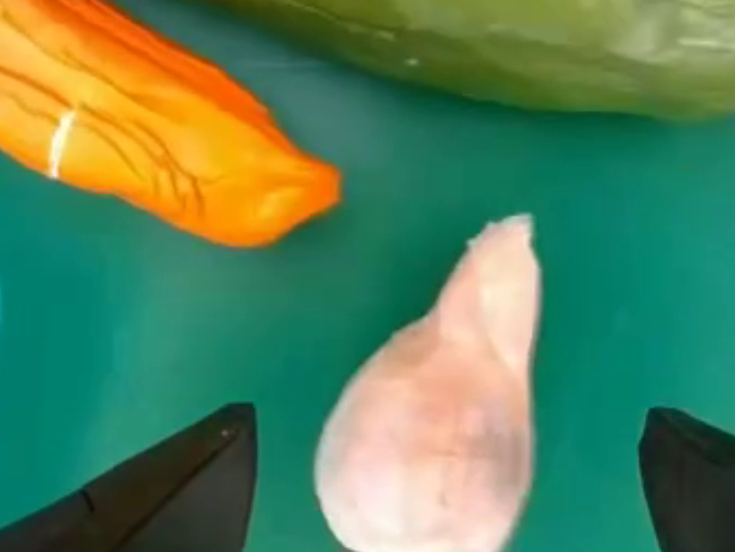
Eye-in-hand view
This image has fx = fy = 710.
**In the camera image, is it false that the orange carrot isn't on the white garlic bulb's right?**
no

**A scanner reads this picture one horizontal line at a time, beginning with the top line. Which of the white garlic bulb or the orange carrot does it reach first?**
the orange carrot

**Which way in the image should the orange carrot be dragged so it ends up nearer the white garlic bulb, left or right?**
right

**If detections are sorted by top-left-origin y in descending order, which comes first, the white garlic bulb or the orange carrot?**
the white garlic bulb

